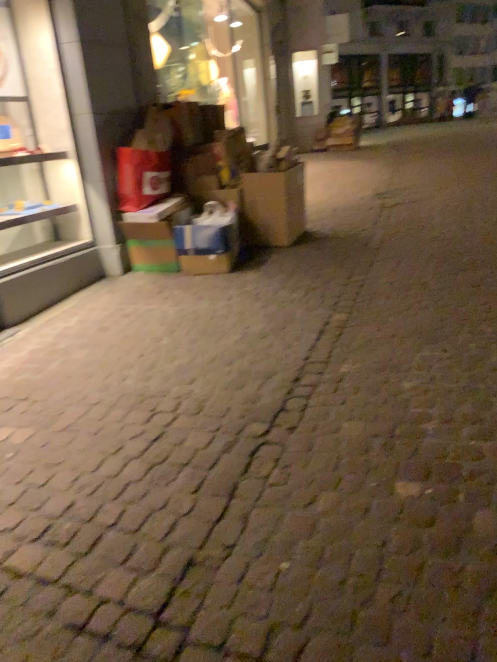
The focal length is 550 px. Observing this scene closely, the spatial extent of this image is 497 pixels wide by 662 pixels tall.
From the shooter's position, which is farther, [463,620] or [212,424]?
[212,424]

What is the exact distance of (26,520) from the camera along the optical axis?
1.94 metres

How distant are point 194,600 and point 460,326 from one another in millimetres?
1941

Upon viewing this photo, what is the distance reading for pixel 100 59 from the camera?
4320 millimetres

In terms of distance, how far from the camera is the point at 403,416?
7.17 ft

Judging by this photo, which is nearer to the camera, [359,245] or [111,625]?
[111,625]

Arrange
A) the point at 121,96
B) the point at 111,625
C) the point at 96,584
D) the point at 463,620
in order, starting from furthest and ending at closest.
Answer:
the point at 121,96 → the point at 96,584 → the point at 111,625 → the point at 463,620

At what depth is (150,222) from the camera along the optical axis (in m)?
4.27

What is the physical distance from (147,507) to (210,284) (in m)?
2.34

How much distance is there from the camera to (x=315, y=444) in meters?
2.13

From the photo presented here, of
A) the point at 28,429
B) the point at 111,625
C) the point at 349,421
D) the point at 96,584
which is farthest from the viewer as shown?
the point at 28,429

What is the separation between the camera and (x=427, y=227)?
457 cm

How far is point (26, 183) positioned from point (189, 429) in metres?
2.70

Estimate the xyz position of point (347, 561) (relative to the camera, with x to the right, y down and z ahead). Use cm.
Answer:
(28, 68, 157)

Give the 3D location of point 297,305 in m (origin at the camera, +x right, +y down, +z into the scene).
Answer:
(0.32, -0.12, 3.51)

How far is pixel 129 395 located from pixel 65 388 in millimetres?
383

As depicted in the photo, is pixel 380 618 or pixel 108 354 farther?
pixel 108 354

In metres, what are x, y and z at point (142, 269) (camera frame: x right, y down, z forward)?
(-0.84, -0.44, 4.42)

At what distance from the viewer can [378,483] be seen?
1.86 m

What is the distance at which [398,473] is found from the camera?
188 centimetres

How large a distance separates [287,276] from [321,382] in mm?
1622

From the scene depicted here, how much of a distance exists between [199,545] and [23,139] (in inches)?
146

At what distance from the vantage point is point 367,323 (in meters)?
3.09
